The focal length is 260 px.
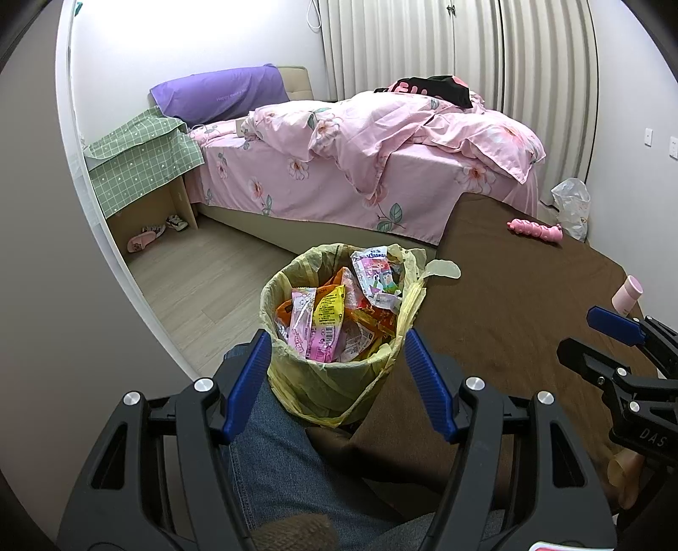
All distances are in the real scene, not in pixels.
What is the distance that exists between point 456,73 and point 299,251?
2062mm

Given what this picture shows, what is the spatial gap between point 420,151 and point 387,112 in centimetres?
16.0

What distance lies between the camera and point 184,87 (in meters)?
1.25

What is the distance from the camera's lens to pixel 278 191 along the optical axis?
103.1 centimetres

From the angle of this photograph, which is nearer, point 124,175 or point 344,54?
point 124,175

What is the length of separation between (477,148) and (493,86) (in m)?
1.81

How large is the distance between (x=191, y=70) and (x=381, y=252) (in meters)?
2.09

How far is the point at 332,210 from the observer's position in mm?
902

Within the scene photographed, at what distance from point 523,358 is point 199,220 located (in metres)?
1.91

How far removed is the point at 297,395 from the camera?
29.9 cm

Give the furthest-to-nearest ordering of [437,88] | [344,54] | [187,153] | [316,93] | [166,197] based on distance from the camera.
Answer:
1. [316,93]
2. [344,54]
3. [166,197]
4. [187,153]
5. [437,88]

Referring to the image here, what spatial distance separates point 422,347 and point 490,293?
271 millimetres

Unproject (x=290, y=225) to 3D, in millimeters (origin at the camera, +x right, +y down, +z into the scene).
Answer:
(-194, -197, 1101)

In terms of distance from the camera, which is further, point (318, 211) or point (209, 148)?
point (209, 148)

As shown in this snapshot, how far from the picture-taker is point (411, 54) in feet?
5.57

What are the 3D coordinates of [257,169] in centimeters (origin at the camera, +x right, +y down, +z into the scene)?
(-33.7, -43.8, 103.6)

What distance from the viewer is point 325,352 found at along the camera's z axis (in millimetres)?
318

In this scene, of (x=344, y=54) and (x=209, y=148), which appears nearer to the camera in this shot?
(x=209, y=148)

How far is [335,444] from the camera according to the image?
20.9cm

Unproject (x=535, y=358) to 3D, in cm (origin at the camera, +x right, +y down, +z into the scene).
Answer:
(23.5, 10.3, 22.6)

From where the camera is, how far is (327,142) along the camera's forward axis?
2.151 feet

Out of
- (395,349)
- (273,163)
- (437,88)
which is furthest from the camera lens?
(273,163)

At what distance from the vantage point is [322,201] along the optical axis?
2.979 ft
